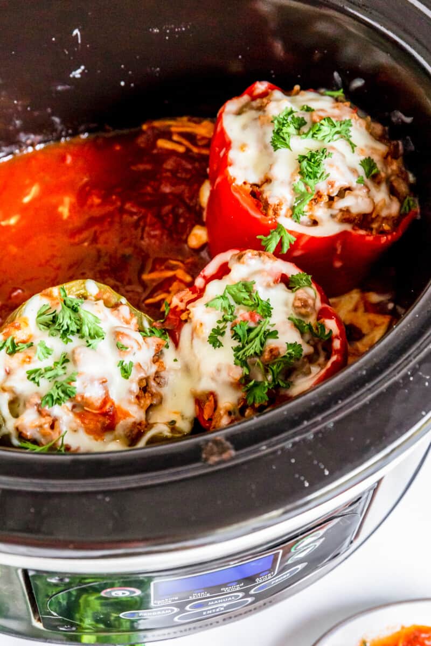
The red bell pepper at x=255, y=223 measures eight centimetres across.
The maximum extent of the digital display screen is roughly four centimetres.
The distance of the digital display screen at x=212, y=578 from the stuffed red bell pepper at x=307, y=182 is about eighteen centimetres.
